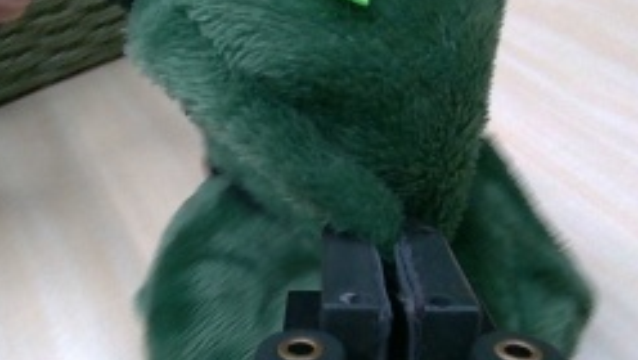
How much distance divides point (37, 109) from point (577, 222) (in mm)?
290

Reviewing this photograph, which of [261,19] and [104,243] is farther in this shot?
[104,243]

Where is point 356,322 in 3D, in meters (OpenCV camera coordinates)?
(0.005, 0.018, 0.071)

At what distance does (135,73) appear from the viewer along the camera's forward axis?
33.7 cm

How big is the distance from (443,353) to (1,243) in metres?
0.244

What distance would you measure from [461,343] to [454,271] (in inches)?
0.48

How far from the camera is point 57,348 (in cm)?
21.1

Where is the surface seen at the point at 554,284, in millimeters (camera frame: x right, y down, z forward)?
(61, 27, 143)

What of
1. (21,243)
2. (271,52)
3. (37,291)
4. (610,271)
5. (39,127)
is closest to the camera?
(271,52)

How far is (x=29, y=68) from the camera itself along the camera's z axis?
0.326m

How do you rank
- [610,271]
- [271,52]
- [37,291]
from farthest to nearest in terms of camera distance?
[37,291], [610,271], [271,52]

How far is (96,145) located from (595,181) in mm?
241

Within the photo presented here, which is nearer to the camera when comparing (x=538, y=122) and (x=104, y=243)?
(x=104, y=243)

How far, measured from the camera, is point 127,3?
16.4 centimetres

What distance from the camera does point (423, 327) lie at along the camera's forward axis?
7.0 cm

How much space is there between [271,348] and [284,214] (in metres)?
0.060

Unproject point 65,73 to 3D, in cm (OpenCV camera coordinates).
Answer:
(-15.1, -6.3, 33.9)

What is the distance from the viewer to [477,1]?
90mm

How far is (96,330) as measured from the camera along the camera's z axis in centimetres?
21.4

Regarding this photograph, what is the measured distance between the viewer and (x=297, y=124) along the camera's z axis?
0.093 meters

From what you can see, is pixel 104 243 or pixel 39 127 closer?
pixel 104 243

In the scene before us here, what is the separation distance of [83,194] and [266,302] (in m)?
0.173

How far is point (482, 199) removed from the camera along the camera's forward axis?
5.42 inches
